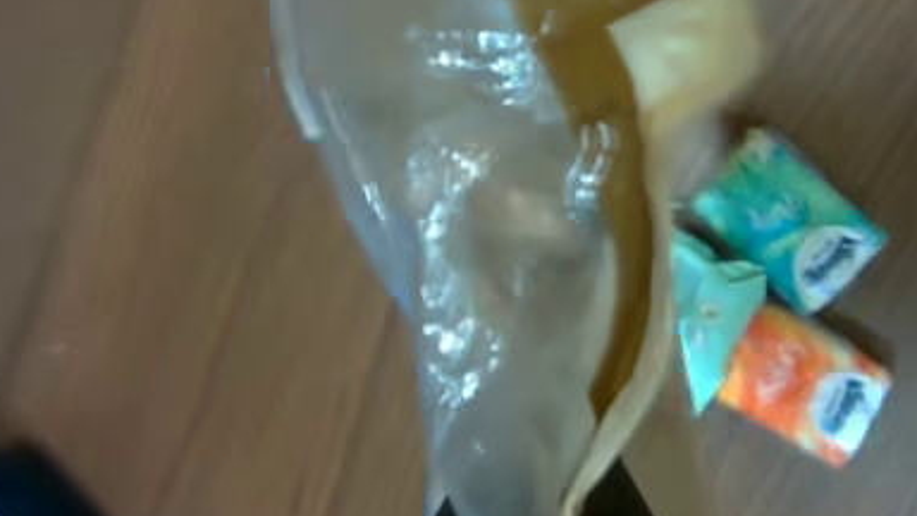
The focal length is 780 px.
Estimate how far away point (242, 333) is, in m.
0.498
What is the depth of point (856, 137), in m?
0.362
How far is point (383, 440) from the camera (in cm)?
46.4
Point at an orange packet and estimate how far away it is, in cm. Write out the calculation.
Position in the image: (805, 385)
Edges: (740, 347), (870, 421)
Size in pixels = √((870 - 740)² + (421 - 347)²) = 150 px
Actual size ≈ 6.5 cm
Depth = focal length × actual size / size in pixels = 780 × 6.5 / 150 = 33.8 cm
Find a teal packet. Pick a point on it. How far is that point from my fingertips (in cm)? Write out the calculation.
Where the fingertips would meet: pixel (566, 472), depth ≈ 9.5 cm
Teal packet: pixel (770, 204), depth ≈ 35.2 cm
Ahead = object depth - fingertip depth = 35.2 - 9.5 = 25.7 cm
Right of the fingertips ≈ 9.2 cm
Down from the fingertips ≈ -2.7 cm
Straight-line distance = √(ahead² + right² + down²) = √(25.7² + 9.2² + (-2.7)²) = 27.4 cm
